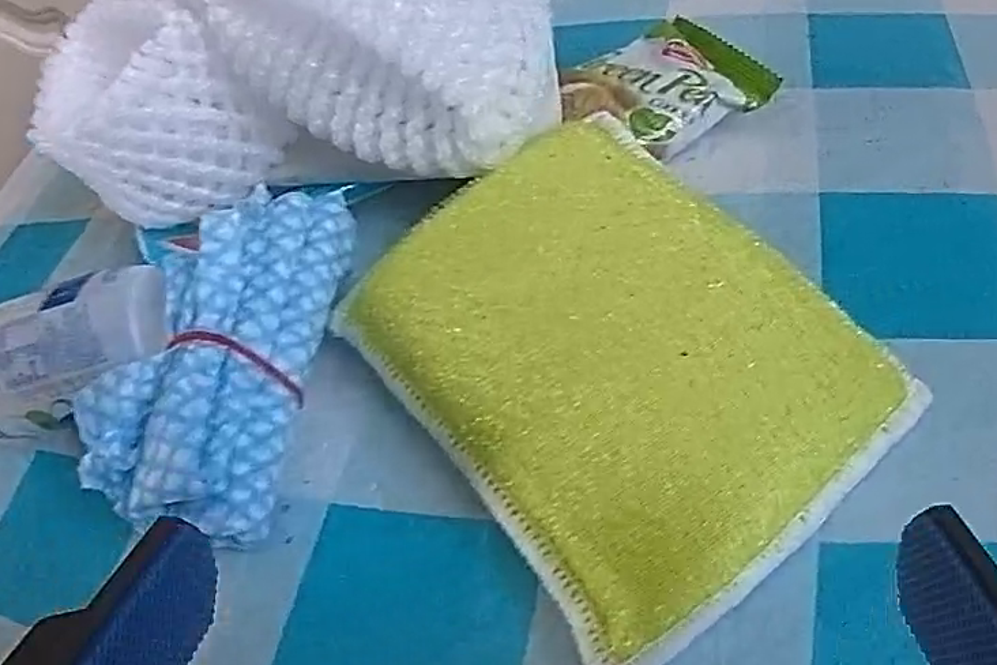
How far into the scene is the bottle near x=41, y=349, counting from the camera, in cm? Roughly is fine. 20 centimeters
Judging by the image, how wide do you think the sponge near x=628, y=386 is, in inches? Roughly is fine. 3 inches
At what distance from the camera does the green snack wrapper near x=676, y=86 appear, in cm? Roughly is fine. 25 centimeters
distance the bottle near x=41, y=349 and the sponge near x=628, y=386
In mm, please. 160 millimeters
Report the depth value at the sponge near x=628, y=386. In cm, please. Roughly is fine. 17 centimeters
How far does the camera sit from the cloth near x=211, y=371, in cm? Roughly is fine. 19 centimeters
